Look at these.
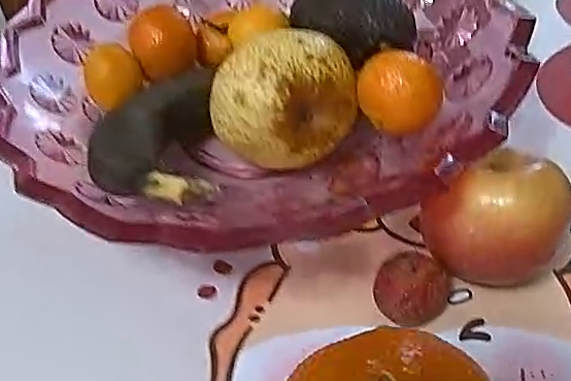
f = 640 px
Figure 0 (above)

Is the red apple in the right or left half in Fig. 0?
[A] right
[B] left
A
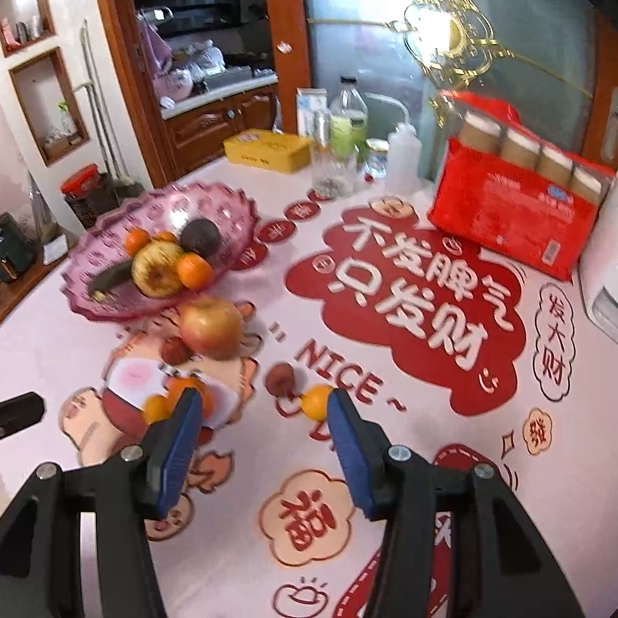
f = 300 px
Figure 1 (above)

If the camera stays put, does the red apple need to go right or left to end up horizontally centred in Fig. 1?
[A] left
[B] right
B
